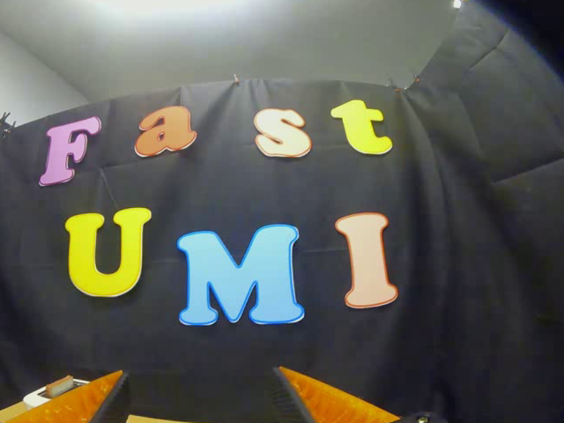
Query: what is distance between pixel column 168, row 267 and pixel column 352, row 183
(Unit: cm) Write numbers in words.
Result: Sixty-three centimetres
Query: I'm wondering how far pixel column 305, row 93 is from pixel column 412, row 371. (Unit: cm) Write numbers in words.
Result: One hundred fourteen centimetres
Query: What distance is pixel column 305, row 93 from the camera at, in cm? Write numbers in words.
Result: One hundred four centimetres
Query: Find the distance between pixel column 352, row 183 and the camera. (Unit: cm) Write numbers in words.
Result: Ninety centimetres
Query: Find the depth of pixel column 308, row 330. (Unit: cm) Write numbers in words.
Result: Seventy-four centimetres
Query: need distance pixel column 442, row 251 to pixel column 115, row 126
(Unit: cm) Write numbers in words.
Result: One hundred twenty-two centimetres
